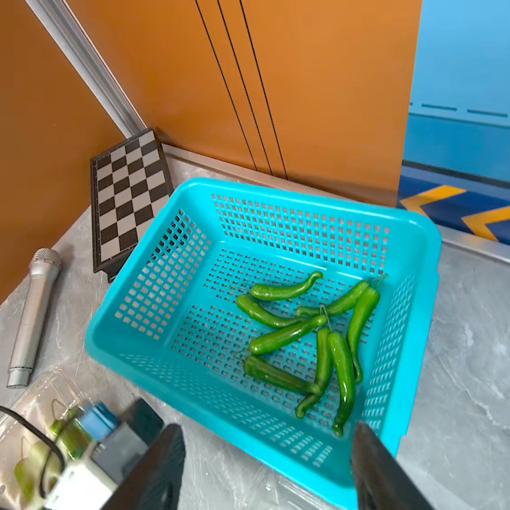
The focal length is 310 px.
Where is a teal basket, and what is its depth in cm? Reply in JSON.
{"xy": [231, 236], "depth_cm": 49.7}
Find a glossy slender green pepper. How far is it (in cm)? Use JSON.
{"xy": [336, 342], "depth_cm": 34.8}
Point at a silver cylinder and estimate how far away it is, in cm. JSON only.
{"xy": [46, 259], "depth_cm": 55.8}
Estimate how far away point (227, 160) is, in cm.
64.1
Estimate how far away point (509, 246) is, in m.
0.400
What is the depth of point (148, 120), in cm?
69.8
